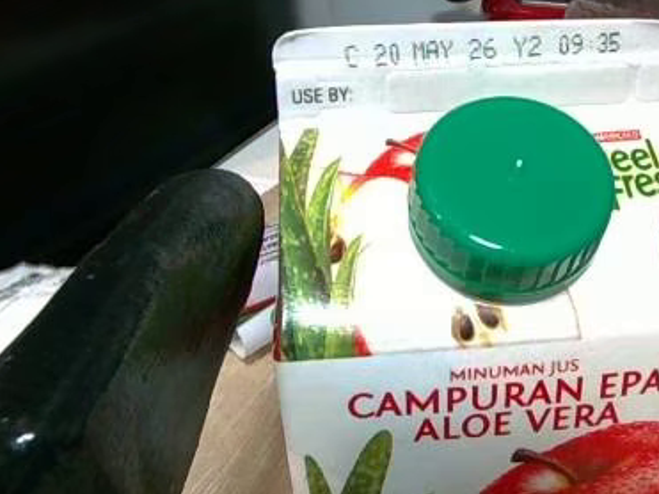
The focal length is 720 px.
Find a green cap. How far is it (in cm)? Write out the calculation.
Location: (512, 185)
Opposite edges: (512, 98), (512, 302)
Apparent span = 302 − 98 = 204 px
Real span ≈ 2.8 cm
Distance = focal length × real span ÷ apparent span = 720 × 2.8 ÷ 204 = 9.9 cm
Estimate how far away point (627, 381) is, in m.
0.097
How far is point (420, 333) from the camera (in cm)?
9.4
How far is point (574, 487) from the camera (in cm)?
10.4
